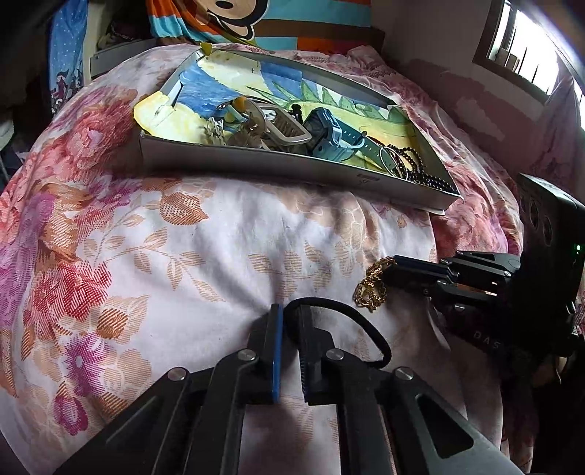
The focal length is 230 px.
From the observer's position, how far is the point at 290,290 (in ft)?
0.41

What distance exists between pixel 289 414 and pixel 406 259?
0.447 feet

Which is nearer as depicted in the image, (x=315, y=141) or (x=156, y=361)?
(x=156, y=361)

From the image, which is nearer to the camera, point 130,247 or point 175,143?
point 130,247

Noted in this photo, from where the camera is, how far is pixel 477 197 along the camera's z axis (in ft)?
0.83

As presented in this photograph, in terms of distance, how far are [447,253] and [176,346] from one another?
0.26 m

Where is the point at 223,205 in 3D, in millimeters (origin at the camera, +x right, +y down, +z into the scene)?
(-42, -32, 139)

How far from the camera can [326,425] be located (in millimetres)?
87

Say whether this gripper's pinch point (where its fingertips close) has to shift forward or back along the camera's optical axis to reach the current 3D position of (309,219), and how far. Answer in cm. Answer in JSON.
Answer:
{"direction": "forward", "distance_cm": 2.6}

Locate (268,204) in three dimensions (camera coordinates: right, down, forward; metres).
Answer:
(-0.014, -0.034, 0.152)

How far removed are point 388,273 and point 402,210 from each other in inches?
3.96

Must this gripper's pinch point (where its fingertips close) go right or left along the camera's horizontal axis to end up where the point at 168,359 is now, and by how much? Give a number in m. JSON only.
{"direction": "left", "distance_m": 0.053}

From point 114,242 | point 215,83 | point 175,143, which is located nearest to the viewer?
point 114,242

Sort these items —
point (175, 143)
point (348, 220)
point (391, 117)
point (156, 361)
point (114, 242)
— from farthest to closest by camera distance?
1. point (391, 117)
2. point (348, 220)
3. point (175, 143)
4. point (114, 242)
5. point (156, 361)

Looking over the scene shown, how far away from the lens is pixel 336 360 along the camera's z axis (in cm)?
7.4

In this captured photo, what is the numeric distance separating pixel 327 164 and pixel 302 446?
0.18m

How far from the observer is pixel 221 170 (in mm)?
154

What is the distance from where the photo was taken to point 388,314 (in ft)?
0.47

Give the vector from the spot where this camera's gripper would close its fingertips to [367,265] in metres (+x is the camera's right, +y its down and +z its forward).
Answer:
(0.059, -0.026, 0.031)

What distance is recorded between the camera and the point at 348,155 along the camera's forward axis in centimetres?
19.3

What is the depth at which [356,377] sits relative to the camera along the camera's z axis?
64 mm

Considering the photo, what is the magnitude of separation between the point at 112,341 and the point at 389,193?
24.4 cm

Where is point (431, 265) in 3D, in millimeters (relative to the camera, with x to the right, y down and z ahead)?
(109, 8, 148)

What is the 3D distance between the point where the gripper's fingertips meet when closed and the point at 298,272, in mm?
25

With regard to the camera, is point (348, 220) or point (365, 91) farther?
point (365, 91)

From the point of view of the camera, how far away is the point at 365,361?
0.388 ft

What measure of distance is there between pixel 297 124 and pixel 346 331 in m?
0.16
